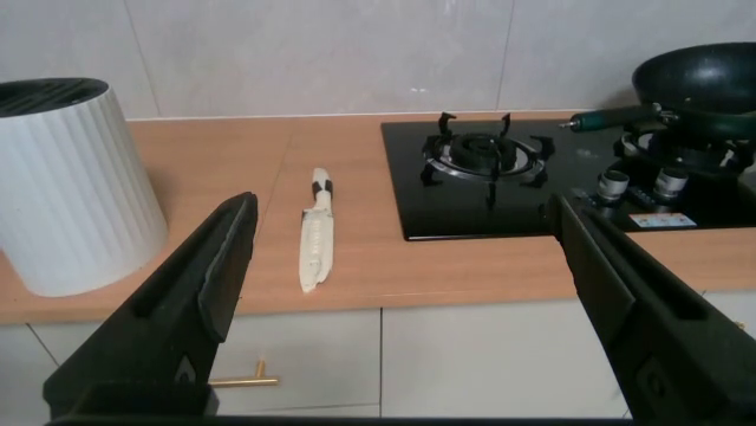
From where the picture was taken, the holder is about 0.365 m away.
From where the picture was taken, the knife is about 0.467 m away.
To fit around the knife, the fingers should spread 0.039 m.
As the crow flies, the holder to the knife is 0.253 m.
